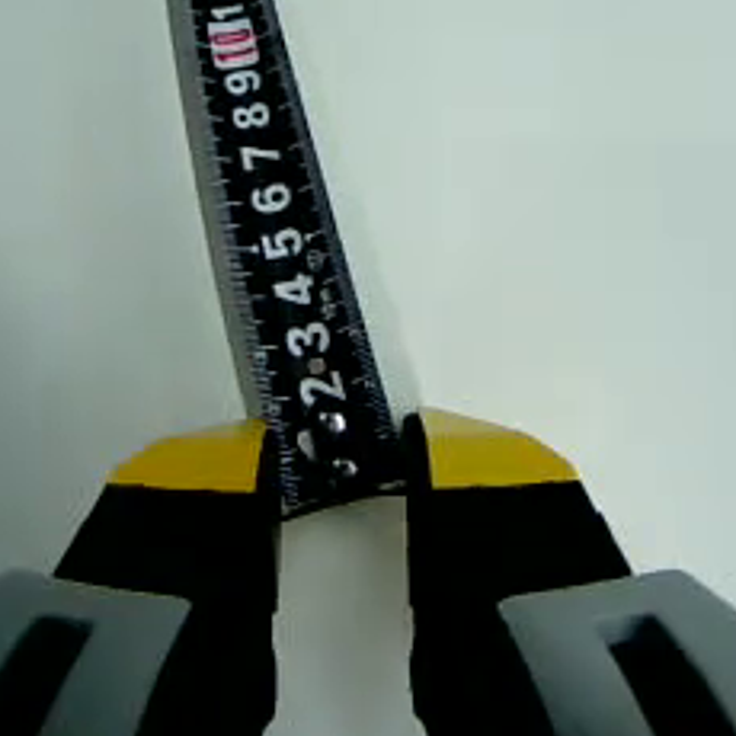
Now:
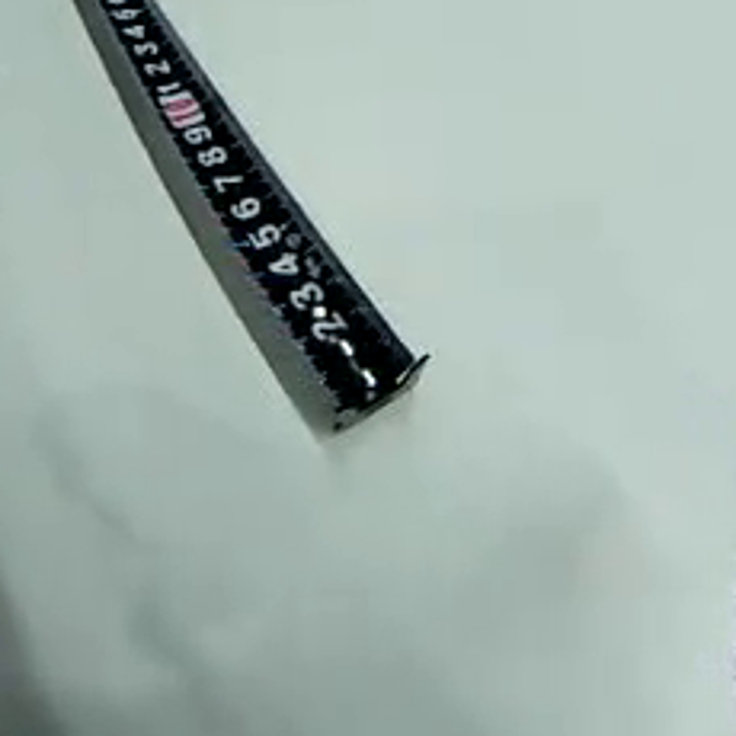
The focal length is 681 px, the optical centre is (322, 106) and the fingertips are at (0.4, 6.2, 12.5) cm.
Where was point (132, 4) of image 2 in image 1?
out of view
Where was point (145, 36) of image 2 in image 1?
out of view
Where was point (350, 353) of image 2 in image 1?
[338, 431]
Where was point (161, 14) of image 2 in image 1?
out of view
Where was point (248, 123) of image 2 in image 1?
[307, 76]
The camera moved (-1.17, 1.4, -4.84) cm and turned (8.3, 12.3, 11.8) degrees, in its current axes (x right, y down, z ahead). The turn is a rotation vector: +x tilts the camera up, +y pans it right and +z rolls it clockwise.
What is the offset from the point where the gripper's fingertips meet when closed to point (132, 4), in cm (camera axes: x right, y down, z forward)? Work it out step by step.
In image 1: out of view, so can't triangulate
Depth by eye ≈ 22.8 cm
Right of the camera ≈ -6.6 cm
Down from the camera ≈ -3.5 cm
From the fingertips = (right, down, depth) - fingertips = (-6.6, -3.5, 22.8) - (0.4, 6.2, 12.5) = (-7.0, -9.7, 10.3) cm
Is that point where the fingertips would close? no
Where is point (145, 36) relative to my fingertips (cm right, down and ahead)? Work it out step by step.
In image 1: out of view, so can't triangulate
Depth by eye ≈ 21.7 cm
Right of the camera ≈ -5.8 cm
Down from the camera ≈ -2.3 cm
From the fingertips = (right, down, depth) - fingertips = (-5.8, -2.3, 21.7) - (0.4, 6.2, 12.5) = (-6.2, -8.5, 9.2) cm
Is that point where the fingertips would close? no
